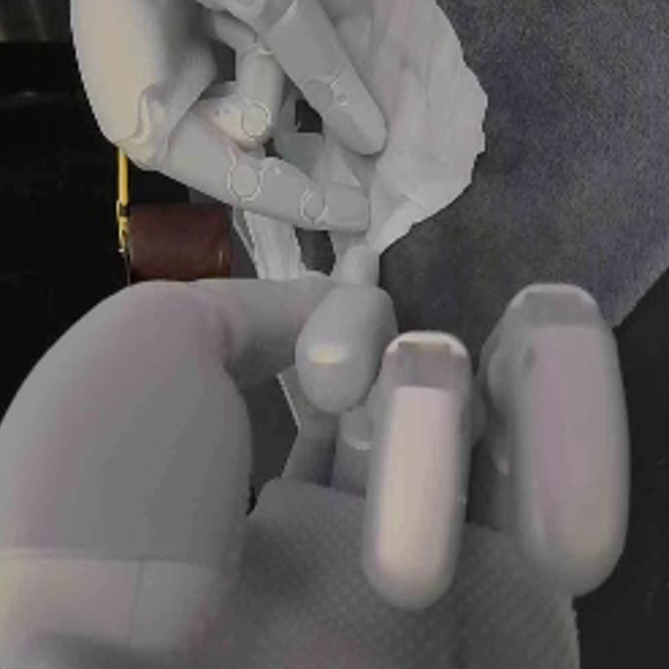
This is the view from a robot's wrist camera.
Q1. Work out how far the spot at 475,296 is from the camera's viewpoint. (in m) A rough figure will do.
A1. About 0.13 metres.

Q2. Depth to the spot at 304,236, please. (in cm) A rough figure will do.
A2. About 22 centimetres.

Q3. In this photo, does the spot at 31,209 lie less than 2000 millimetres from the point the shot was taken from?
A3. Yes.

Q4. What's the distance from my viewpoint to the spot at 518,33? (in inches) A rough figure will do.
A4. About 4 inches.

